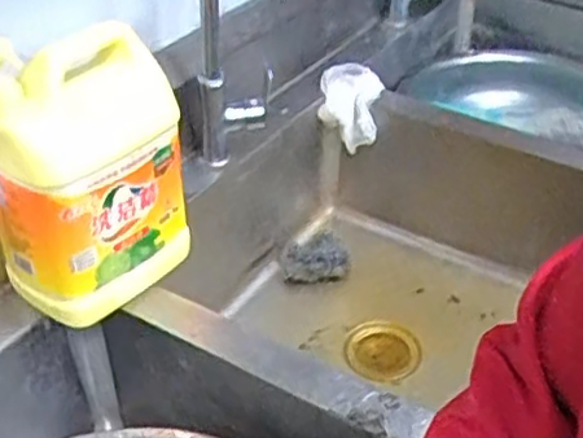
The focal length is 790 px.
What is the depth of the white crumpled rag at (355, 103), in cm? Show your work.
Edge pixels: (351, 62), (351, 154)
Actual size ~ 16.0 cm
Size in pixels = 154 - 62 = 92 px
Distance = focal length * actual size / size in pixels = 790 * 16.0 / 92 = 137.4 cm
